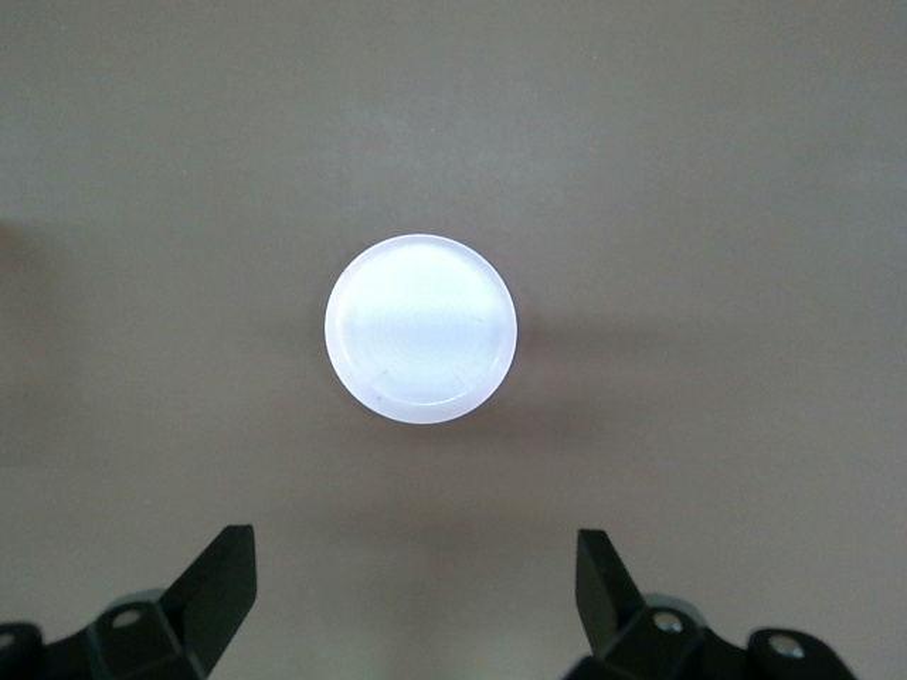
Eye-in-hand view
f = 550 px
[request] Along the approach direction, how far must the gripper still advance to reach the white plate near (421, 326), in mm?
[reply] 386mm
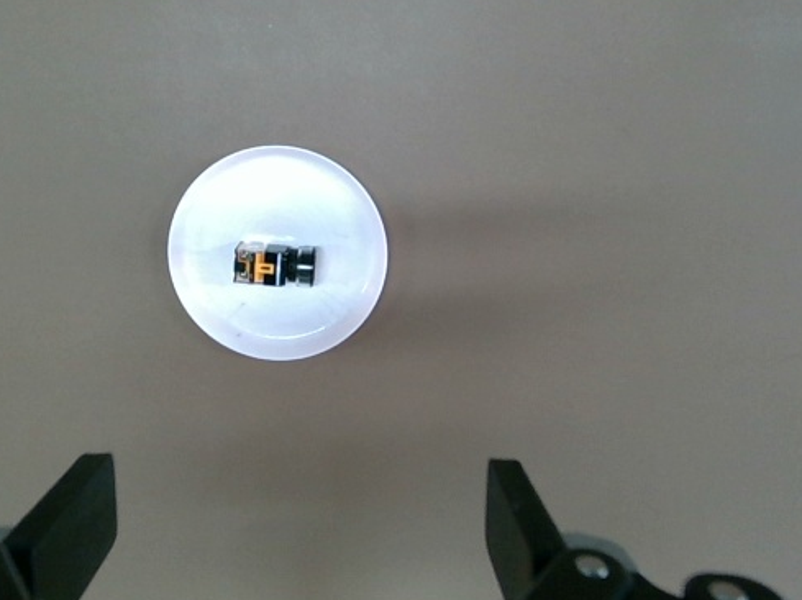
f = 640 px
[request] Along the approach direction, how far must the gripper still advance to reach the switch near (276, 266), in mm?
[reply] 357mm
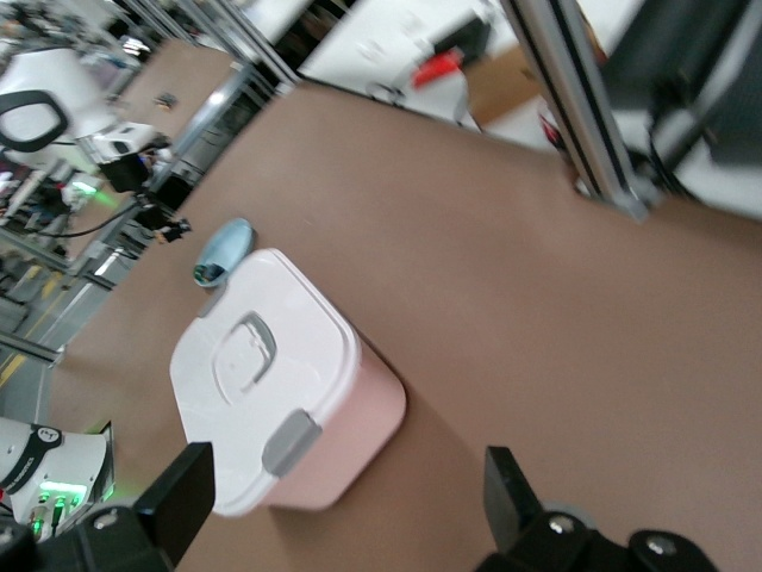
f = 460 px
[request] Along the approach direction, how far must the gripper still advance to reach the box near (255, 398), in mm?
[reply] 332mm
